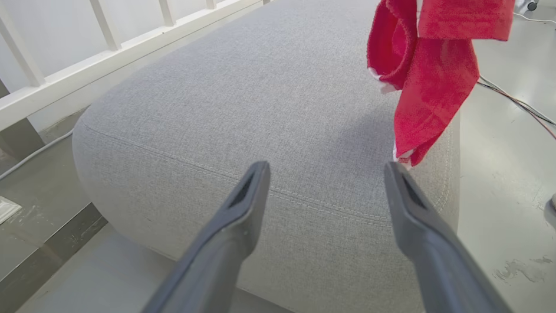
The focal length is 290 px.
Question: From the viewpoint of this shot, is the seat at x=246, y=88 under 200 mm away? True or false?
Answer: false

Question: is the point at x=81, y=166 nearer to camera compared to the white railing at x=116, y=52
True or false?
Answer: true

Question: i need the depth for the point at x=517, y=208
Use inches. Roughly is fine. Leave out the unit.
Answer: 25

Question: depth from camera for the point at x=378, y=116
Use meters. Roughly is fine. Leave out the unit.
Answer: 0.35

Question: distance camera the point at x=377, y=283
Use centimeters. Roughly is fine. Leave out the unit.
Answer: 29

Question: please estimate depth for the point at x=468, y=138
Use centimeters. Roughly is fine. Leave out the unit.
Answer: 82

